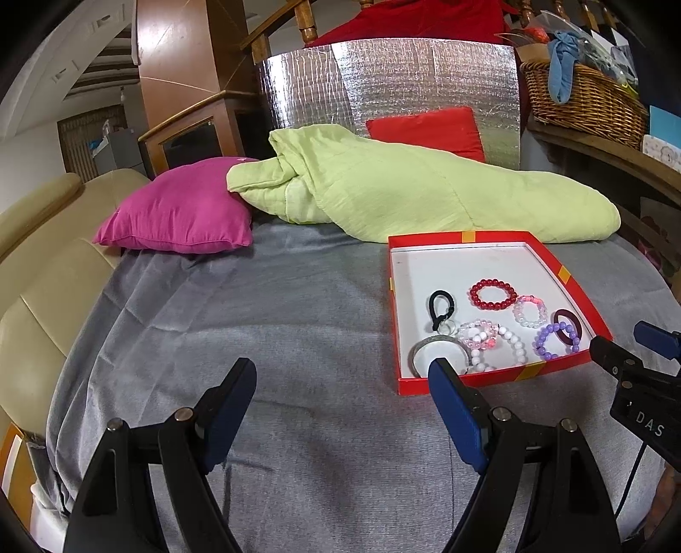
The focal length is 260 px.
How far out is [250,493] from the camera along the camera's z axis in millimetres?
172

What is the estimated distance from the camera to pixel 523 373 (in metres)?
0.200

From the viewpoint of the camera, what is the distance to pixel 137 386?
0.282 metres

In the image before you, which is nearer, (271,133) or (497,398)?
(497,398)

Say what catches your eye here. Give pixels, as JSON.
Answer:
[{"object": "silver bangle", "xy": [434, 347]}]

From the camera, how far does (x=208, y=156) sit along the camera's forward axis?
2.582 feet

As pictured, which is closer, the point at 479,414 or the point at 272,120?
the point at 479,414

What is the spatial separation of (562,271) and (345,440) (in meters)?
0.368

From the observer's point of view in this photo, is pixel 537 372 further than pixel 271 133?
No

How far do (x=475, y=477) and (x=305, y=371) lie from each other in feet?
0.670

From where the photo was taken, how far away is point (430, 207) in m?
0.425

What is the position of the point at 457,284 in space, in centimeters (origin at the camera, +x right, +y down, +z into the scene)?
(16.3, -1.1, 33.6)

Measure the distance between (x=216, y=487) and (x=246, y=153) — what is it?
974mm

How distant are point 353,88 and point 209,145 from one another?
571mm

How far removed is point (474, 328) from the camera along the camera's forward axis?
272 millimetres

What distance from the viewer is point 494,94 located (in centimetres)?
64.2

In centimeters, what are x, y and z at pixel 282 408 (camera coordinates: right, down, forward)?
(-5.7, 11.6, 23.9)

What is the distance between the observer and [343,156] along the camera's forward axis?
438mm
